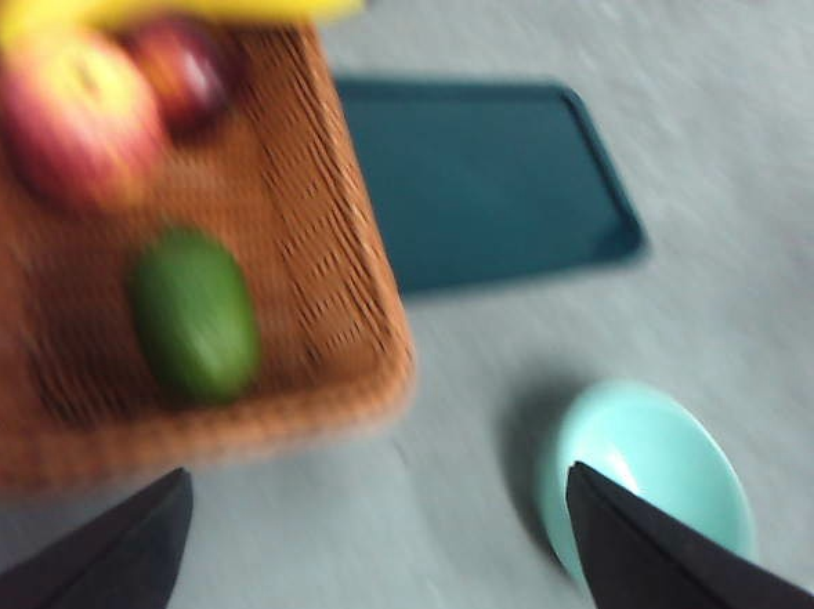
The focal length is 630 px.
- Say whether the arm needs to shift left or right to align with the avocado.
- Left
- In order to align with the wicker basket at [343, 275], should the arm translate left or right?
- Left
- Along the approach direction, how far is the wicker basket past the fingertips in mm? No need to be exact.
- 206 mm
- If the end effector travels 300 mm straight along where it's pointed, does it stop short of the avocado? True or false?
- False
